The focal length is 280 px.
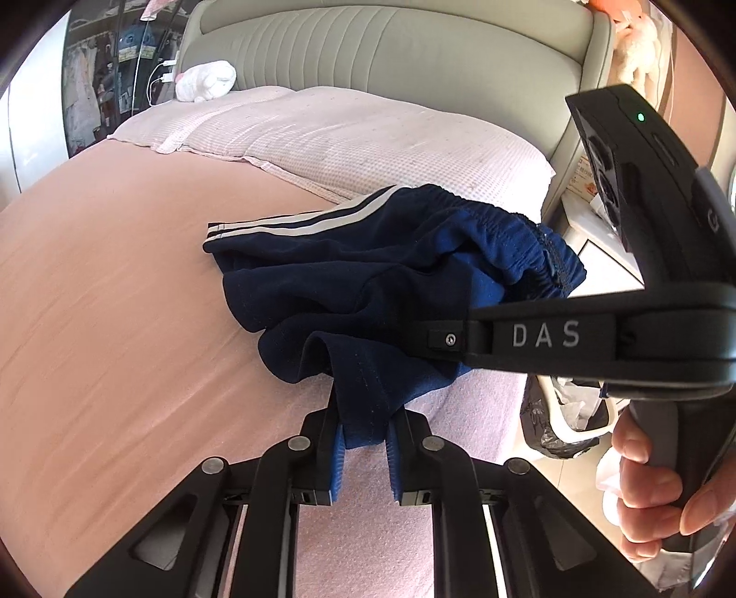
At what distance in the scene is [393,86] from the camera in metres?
0.534

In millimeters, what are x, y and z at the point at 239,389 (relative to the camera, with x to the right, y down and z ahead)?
(-75, 45, 155)

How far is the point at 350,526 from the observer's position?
112 mm

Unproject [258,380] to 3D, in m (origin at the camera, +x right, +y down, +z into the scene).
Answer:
(-0.064, 0.040, 0.162)

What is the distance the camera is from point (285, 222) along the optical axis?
241 millimetres

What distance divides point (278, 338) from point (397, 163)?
0.266 metres

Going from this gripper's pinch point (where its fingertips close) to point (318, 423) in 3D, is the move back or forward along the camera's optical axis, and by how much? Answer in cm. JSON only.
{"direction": "back", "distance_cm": 3.7}

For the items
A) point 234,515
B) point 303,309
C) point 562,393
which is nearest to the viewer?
point 234,515

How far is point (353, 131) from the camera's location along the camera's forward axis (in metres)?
0.376

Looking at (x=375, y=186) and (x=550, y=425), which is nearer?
(x=375, y=186)

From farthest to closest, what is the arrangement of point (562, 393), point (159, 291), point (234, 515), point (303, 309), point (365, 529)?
point (562, 393) > point (159, 291) > point (303, 309) > point (365, 529) > point (234, 515)

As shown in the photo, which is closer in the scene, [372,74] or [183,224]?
[183,224]

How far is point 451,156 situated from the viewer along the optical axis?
313 mm

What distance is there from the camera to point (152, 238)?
9.23 inches

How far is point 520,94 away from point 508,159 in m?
0.279

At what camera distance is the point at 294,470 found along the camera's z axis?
0.071 m

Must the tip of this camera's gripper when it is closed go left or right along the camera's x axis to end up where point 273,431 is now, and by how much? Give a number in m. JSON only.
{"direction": "left", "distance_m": 0.050}

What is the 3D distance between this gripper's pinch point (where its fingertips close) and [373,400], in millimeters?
23

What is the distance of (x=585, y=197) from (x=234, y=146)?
0.756 m

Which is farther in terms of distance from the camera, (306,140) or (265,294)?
(306,140)

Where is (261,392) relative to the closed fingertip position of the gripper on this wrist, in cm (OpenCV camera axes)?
(-6.1, 1.2, 2.6)

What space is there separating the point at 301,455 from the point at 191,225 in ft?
0.922

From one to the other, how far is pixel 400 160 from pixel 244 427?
324mm

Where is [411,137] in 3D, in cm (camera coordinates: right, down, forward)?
(6.9, -26.1, 36.2)

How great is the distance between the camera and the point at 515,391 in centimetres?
17.4

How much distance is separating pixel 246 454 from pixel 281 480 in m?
0.086

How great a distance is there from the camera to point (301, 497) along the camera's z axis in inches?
2.62
